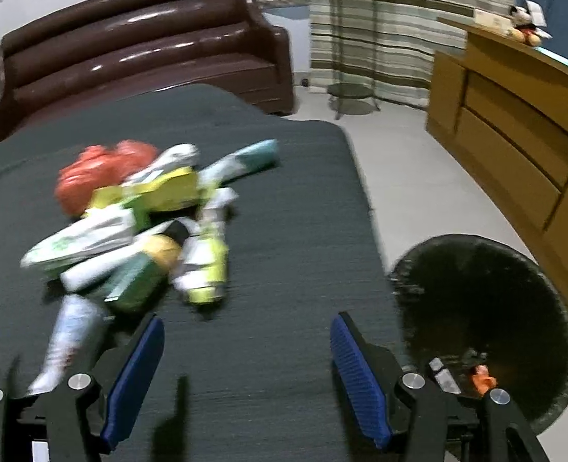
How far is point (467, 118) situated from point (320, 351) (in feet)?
4.77

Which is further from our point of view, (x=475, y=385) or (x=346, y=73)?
(x=346, y=73)

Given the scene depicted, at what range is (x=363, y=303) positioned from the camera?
0.15 meters

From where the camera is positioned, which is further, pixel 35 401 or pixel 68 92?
pixel 68 92

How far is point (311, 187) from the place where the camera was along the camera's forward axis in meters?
0.23

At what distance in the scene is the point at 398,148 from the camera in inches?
58.15

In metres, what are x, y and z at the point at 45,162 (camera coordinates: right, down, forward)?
(-0.294, -0.089, 0.306)

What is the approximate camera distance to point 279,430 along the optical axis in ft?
0.35

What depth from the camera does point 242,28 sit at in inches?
69.51

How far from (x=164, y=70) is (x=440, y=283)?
6.227ft

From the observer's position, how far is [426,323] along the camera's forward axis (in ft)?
1.10

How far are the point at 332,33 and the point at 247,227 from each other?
6.709 ft

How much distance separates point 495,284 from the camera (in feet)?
1.07

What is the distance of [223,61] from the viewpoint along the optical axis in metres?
1.69

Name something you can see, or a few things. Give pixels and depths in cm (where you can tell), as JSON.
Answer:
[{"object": "plush toy", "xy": [527, 29]}, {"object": "white tube", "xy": [68, 334], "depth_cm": 11.3}, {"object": "dark grey table", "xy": [274, 370], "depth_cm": 12.7}, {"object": "plant stand", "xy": [352, 91], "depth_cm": 175.6}, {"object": "brown leather sofa", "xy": [145, 47], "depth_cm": 164.4}, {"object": "black bin", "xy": [489, 319], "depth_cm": 33.4}]

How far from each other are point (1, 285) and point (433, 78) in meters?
1.78

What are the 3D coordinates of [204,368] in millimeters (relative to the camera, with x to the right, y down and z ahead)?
(-34, 61, 128)
